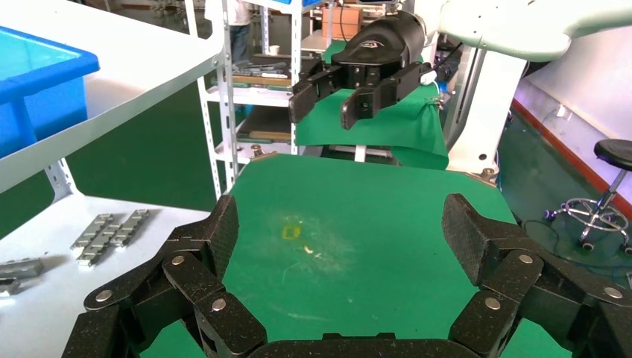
Question: Is the spot at pixel <443, 160> more remote from the camera than the spot at pixel <474, 200>? (Y/N)
Answer: Y.

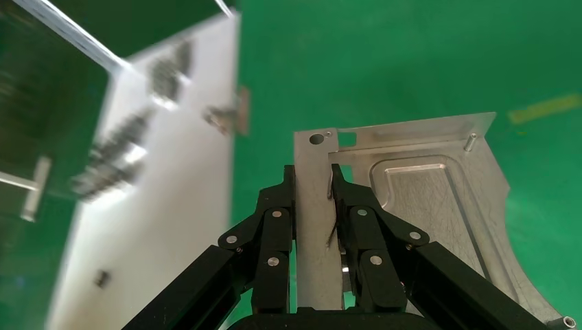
Question: Is the spot at pixel <548, 275> more remote from the camera than the spot at pixel <240, 42>? (Y/N)
Answer: N.

